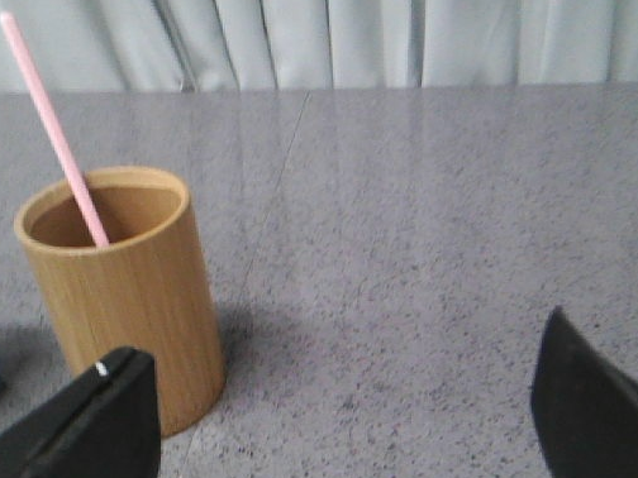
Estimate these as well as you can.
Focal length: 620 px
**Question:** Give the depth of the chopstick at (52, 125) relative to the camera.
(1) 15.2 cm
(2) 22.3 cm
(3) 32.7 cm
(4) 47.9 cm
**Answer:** (3) 32.7 cm

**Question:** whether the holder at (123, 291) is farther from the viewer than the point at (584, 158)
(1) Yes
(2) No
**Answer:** (2) No

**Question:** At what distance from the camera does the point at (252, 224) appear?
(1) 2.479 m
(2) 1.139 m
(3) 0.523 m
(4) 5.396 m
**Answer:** (3) 0.523 m

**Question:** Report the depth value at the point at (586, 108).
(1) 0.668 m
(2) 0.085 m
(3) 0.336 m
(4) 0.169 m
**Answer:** (1) 0.668 m

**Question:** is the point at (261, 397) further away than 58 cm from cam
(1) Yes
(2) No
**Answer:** (2) No

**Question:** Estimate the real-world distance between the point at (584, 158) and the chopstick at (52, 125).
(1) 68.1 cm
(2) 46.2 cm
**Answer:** (2) 46.2 cm

